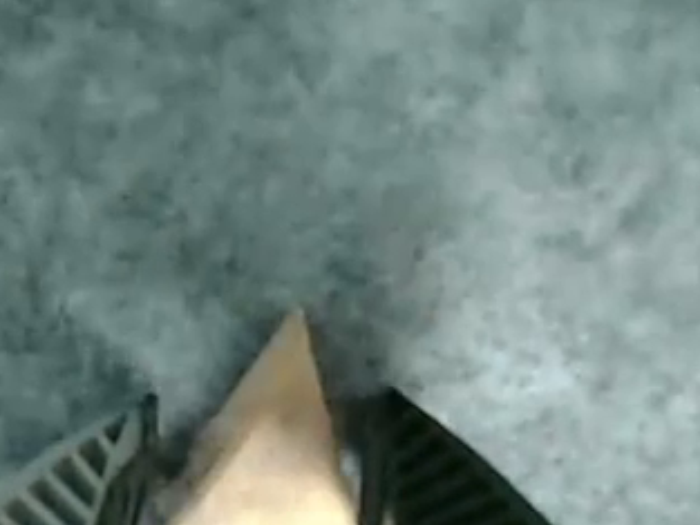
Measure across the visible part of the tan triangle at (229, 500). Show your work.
Actual size ≈ 2.3 cm
Endpoints: (163, 515), (346, 474)
Size in the image = √((346 - 163)² + (515 - 474)²) = 188 px
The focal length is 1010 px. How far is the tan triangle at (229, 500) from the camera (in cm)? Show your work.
Depth = focal length × actual size / size in the image = 1010 × 2.3 / 188 = 12.4 cm
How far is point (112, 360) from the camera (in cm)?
11.5
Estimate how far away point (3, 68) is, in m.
0.096
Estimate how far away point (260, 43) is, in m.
0.100
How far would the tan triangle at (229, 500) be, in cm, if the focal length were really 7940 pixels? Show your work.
Depth = focal length × actual size / size in the image = 7940 × 2.3 / 188 = 97.1 cm
